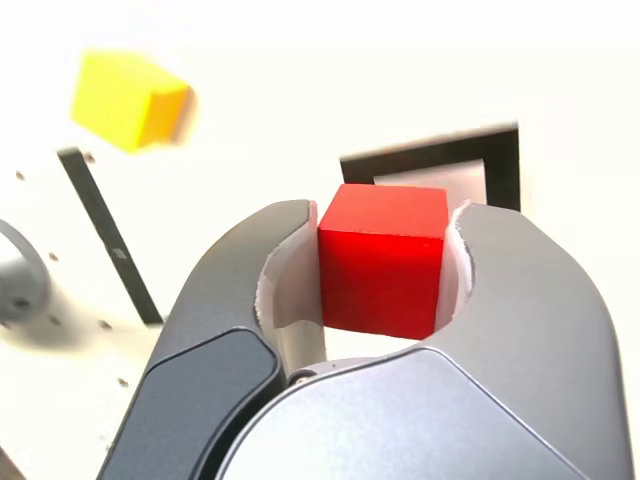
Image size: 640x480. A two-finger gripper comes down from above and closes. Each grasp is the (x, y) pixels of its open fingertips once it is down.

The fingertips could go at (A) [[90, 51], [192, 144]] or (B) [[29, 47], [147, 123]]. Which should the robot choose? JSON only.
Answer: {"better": "A", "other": "finger_hits_object"}

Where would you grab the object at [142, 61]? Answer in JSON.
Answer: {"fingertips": [[86, 39], [210, 110]]}

